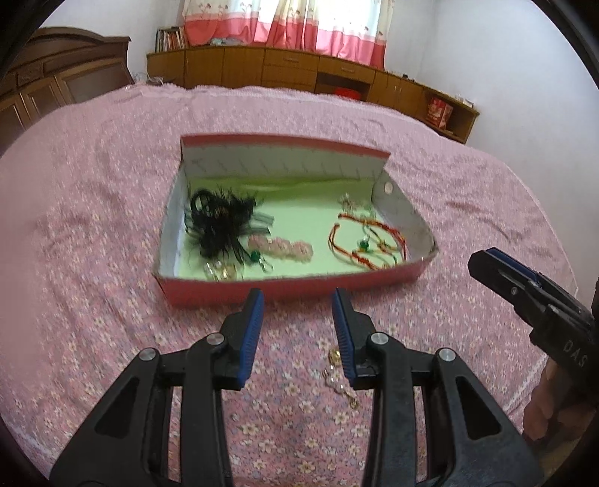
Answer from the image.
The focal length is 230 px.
Prompt: Let me know how far beyond the red box at (285, 290) the point at (404, 195) sits along the viewing direction. Tell me briefly.
Response: The point at (404, 195) is farther by 99mm.

Prompt: Which is the far one, the point at (153, 169) or the gold-and-pearl earring at (331, 380)? Tell me briefly.
Response: The more distant is the point at (153, 169).

Prompt: Which one is closer up, the point at (432, 109) or the point at (400, 200)? Tell me briefly.
Response: Pretty sure it's the point at (400, 200).

